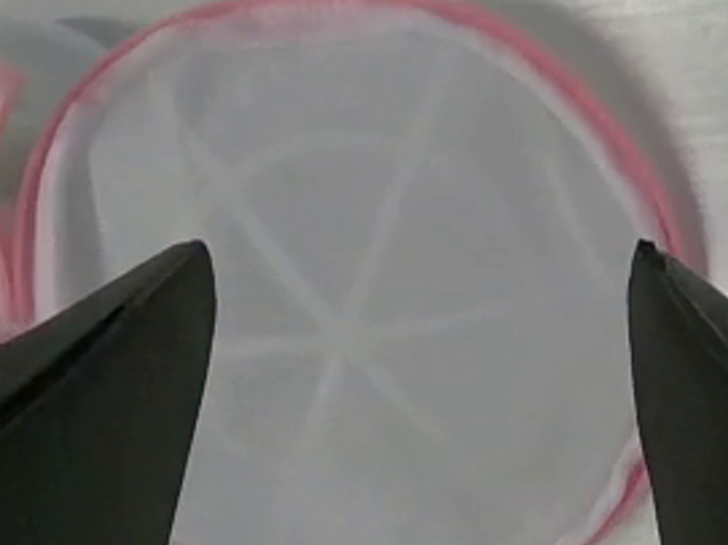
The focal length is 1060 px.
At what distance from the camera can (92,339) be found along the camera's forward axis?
0.11 metres

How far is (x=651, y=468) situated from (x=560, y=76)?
133mm

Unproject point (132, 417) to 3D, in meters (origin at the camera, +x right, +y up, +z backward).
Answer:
(-0.024, -0.015, -0.118)

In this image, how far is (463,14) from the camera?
252 millimetres

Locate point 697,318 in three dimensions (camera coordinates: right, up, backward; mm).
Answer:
(35, -5, -111)

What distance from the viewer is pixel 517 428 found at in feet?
0.89

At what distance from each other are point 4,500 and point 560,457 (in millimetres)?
199

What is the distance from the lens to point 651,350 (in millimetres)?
130

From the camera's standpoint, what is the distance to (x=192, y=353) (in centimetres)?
14.2

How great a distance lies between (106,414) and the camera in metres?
0.11

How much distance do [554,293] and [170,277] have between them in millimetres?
140

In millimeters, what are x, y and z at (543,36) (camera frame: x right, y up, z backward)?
(43, 57, -246)

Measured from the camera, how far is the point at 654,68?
23.3 cm

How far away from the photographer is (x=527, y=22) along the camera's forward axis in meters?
0.25

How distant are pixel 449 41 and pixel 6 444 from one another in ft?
0.60

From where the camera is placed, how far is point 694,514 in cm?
10.8
